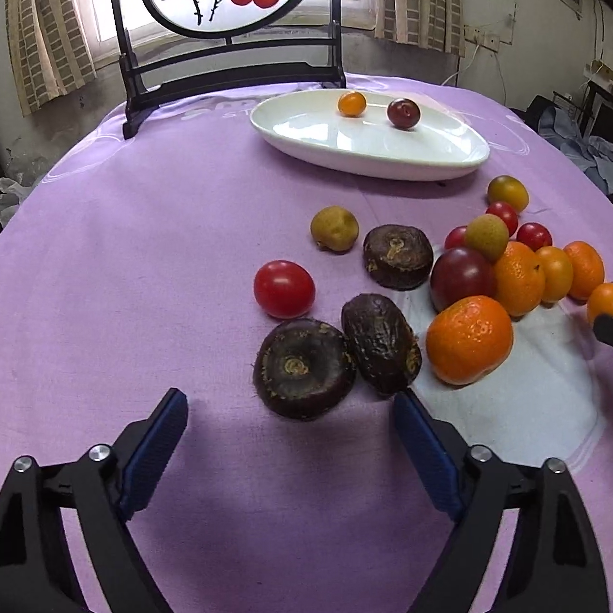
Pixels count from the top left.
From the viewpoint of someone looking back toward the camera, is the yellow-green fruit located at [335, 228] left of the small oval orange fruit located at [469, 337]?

no

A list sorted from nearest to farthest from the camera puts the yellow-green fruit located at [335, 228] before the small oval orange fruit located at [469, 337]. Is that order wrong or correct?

wrong

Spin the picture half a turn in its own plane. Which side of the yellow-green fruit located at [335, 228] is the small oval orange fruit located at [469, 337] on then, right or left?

left

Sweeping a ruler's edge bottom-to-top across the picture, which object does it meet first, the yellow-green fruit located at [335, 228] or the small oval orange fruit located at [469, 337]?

the small oval orange fruit

